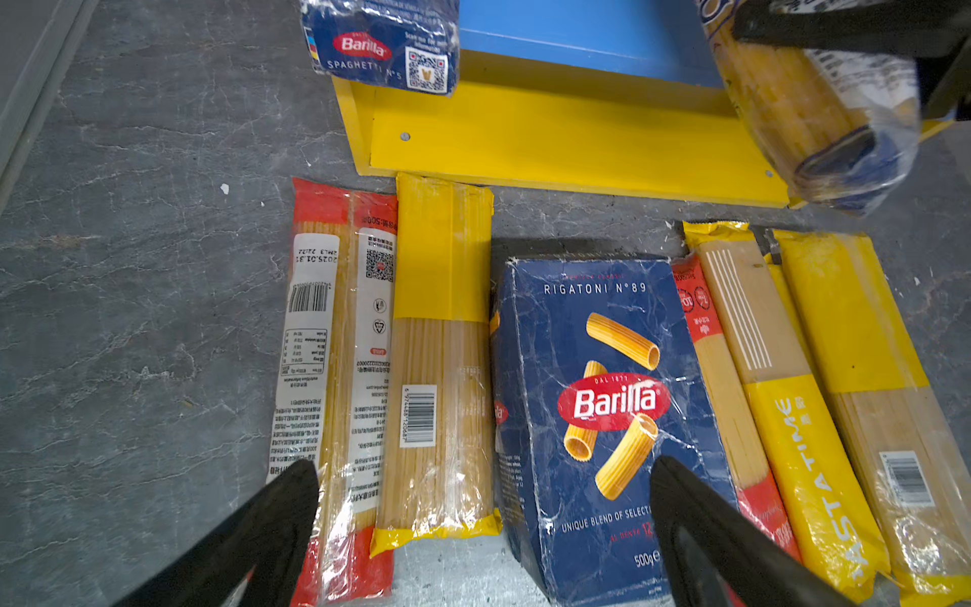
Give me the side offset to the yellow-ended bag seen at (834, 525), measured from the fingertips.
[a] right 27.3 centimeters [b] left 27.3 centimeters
[a] right 27.3 centimeters
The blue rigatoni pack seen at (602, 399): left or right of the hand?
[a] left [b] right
[b] right
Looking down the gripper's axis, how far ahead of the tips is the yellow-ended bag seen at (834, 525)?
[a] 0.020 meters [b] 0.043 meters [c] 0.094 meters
[c] 0.094 meters
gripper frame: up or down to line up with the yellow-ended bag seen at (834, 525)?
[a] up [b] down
[b] down
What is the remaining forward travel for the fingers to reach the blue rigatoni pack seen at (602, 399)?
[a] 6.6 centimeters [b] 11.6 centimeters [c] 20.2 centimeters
[b] 11.6 centimeters
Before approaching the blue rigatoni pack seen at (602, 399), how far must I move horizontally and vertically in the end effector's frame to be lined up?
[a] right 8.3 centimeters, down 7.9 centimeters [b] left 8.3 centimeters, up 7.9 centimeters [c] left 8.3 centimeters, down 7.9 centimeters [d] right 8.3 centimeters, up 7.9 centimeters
[a] right 8.3 centimeters, down 7.9 centimeters
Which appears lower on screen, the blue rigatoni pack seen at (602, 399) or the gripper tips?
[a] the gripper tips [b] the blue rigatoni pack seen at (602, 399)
[a] the gripper tips
